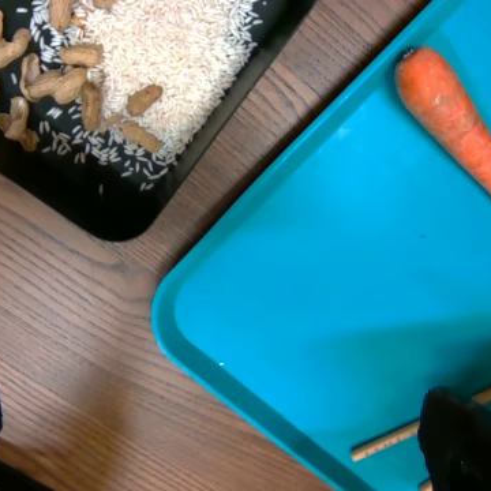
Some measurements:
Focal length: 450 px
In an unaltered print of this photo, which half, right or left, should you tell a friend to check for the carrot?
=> right
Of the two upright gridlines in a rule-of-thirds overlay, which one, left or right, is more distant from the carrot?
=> left
